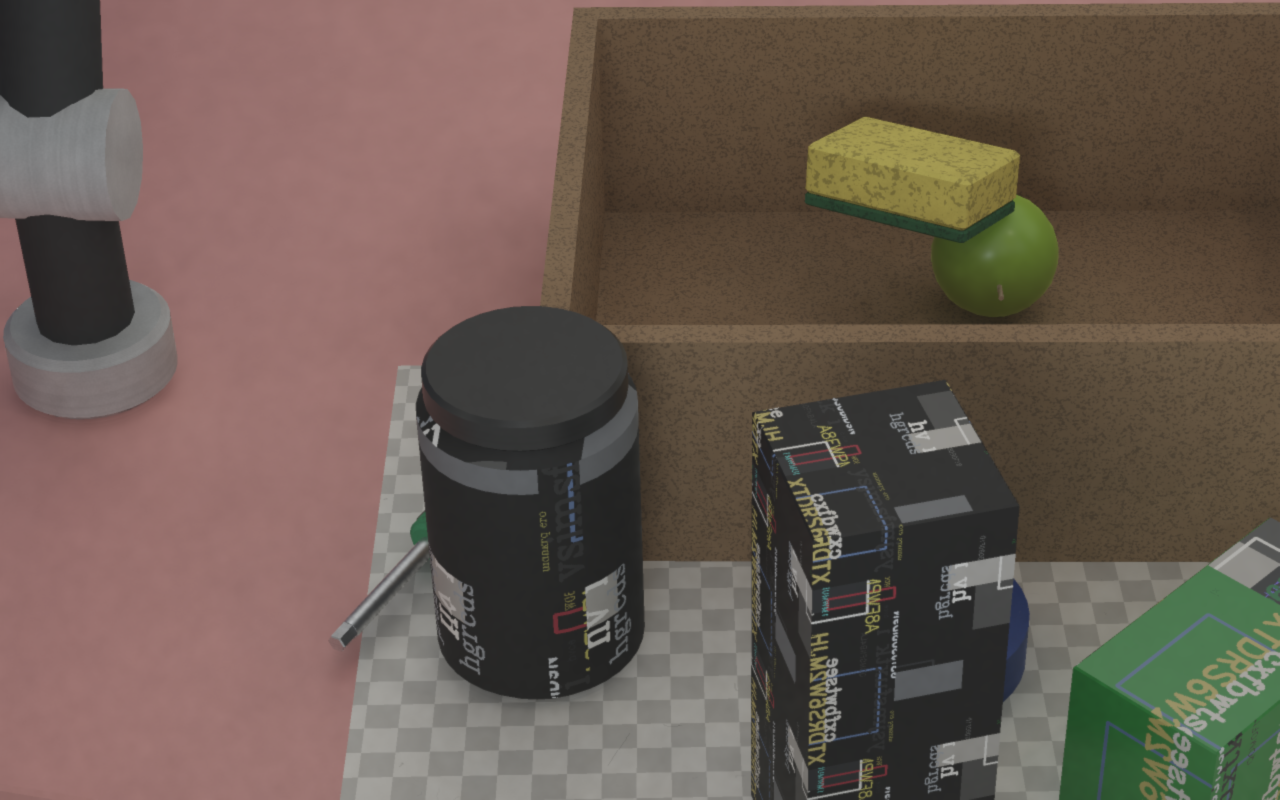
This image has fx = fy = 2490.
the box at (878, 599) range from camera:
848 mm
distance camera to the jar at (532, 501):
975 mm
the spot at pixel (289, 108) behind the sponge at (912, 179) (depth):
272 mm
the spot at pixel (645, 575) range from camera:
1109 mm
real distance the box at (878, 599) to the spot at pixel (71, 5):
507 mm
